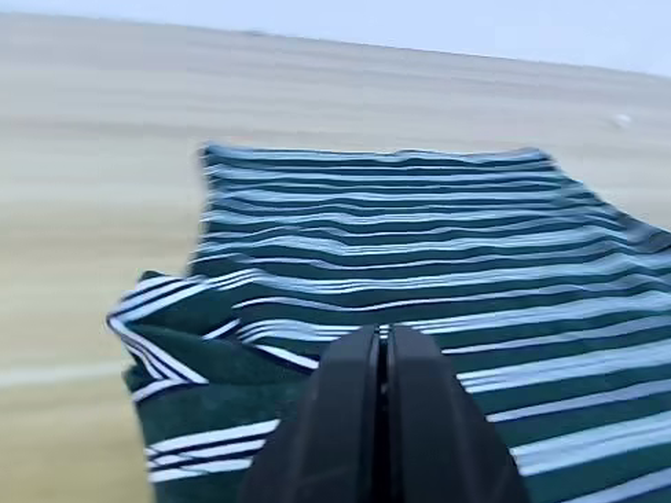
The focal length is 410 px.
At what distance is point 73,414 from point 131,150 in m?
0.222

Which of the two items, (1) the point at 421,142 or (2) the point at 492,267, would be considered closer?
(2) the point at 492,267

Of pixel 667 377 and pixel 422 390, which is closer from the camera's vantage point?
pixel 422 390

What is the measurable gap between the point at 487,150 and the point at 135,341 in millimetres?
356

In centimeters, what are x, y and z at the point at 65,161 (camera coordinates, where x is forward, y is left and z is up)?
(29.7, 17.6, 5.8)

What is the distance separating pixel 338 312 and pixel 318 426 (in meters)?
0.134

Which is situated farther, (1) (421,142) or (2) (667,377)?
(1) (421,142)

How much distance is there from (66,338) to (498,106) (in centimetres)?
53.5

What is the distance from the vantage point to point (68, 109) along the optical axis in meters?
0.370

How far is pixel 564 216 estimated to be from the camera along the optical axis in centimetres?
30.7

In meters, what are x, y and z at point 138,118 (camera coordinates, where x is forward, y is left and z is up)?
(0.370, 0.160, 0.107)

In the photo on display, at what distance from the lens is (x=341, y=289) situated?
0.696 feet

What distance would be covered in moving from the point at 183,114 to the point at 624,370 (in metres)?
0.379

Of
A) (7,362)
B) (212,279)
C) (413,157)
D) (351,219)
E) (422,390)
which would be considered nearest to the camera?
(422,390)

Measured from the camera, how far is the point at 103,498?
0.123 meters

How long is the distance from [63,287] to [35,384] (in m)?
0.054

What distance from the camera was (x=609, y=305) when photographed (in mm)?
219

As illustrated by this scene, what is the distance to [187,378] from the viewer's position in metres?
0.150

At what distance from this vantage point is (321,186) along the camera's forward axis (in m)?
0.302

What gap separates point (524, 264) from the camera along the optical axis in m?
0.247

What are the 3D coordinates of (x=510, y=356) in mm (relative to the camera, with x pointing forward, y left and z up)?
(184, -82, -49)

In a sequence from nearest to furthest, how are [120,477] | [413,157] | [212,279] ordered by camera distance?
1. [120,477]
2. [212,279]
3. [413,157]

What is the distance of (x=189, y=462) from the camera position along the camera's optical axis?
0.127 metres
